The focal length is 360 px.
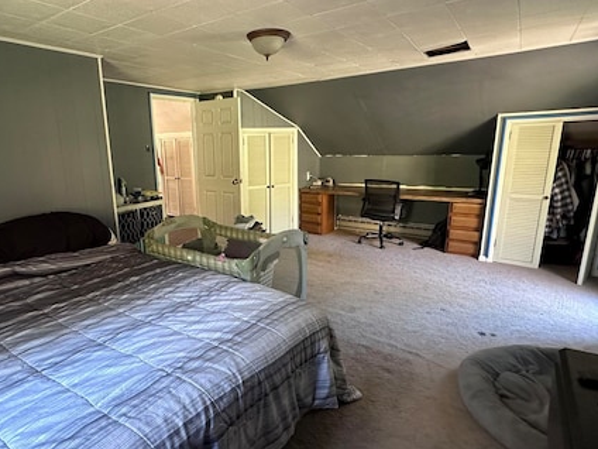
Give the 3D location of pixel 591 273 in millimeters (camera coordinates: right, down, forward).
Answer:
(2983, 512, 4274)

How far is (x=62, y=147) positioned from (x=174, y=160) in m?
3.51

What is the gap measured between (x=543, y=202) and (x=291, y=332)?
12.3 ft

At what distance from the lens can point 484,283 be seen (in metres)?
3.96

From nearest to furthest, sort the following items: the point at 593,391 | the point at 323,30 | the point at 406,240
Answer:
1. the point at 593,391
2. the point at 323,30
3. the point at 406,240

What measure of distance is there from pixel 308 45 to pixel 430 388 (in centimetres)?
271

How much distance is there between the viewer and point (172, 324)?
1.52m

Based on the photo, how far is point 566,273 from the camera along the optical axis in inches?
170

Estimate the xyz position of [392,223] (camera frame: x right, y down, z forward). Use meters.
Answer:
(1.43, -0.01, 6.01)

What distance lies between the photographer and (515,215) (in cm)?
442

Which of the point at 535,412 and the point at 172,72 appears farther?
the point at 172,72

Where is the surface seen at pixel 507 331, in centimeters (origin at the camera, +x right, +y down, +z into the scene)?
(153, 81, 298)

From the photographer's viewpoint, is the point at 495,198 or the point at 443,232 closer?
the point at 495,198

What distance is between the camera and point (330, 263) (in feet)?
14.8

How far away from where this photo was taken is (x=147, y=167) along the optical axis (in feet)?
14.9

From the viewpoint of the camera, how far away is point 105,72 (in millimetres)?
3658

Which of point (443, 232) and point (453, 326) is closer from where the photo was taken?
point (453, 326)

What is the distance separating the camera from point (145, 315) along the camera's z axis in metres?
1.59

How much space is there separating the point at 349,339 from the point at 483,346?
908 millimetres

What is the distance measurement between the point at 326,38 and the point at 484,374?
2558 mm

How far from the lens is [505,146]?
432 cm

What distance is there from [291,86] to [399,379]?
154 inches

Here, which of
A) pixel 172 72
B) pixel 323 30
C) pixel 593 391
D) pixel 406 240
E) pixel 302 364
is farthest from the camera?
pixel 406 240
